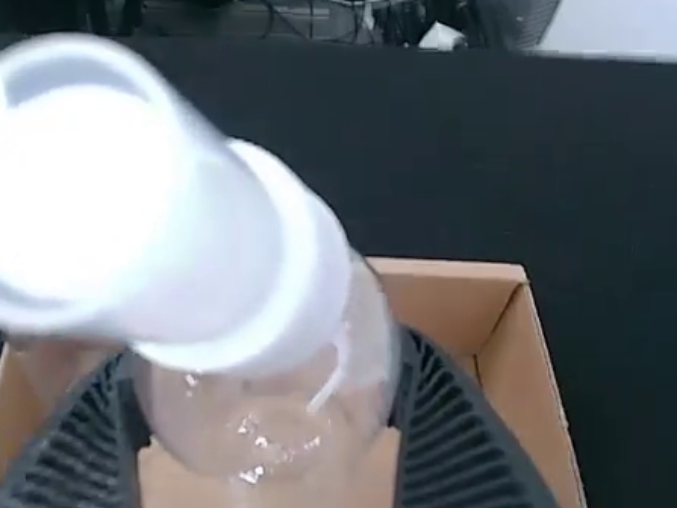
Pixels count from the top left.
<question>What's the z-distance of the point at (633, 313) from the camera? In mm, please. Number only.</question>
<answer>266</answer>
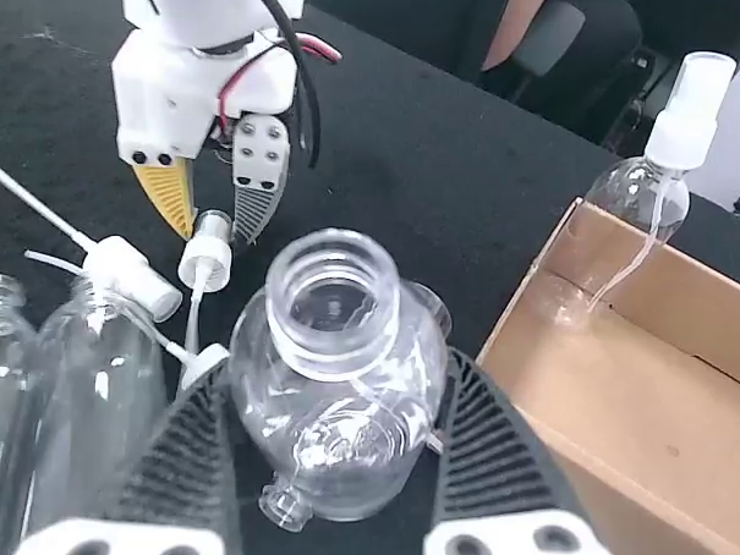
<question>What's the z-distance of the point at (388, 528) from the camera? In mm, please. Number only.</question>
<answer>216</answer>
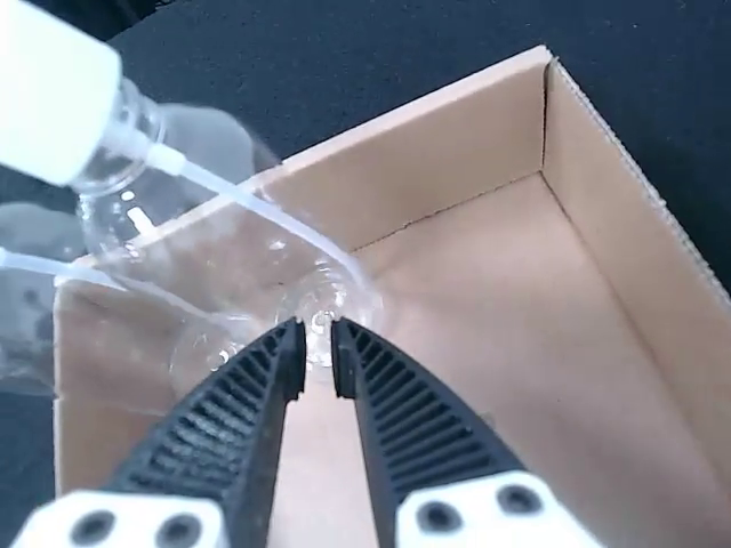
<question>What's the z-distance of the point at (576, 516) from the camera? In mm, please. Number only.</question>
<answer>134</answer>
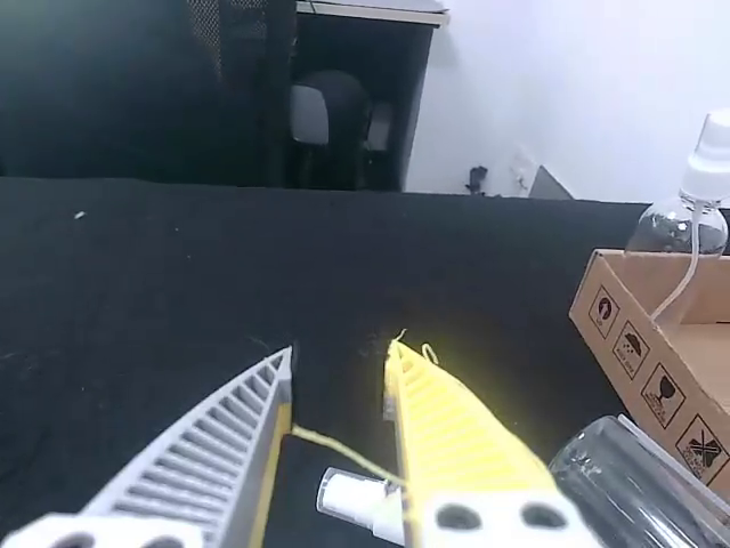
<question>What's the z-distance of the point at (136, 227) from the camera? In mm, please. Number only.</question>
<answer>473</answer>
